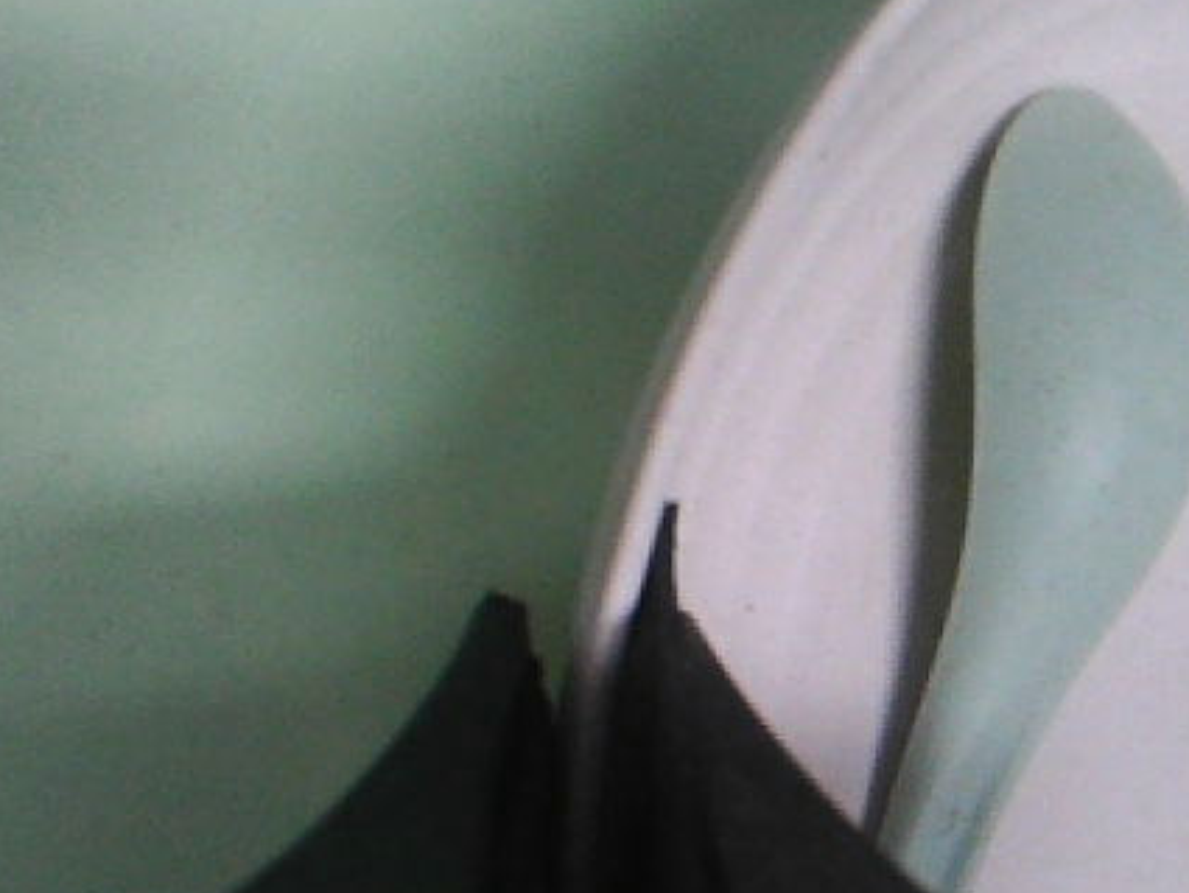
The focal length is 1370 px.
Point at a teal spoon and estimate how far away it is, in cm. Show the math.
Location: (1095, 328)
Edge pixels: (1019, 767), (1126, 121)
Size in the image = √((1126 - 1019)² + (767 - 121)²) = 655 px
True size ≈ 8.6 cm
Depth = focal length × true size / size in the image = 1370 × 8.6 / 655 = 18.0 cm
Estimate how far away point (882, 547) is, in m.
0.168
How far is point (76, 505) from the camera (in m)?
0.149
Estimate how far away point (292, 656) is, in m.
0.160
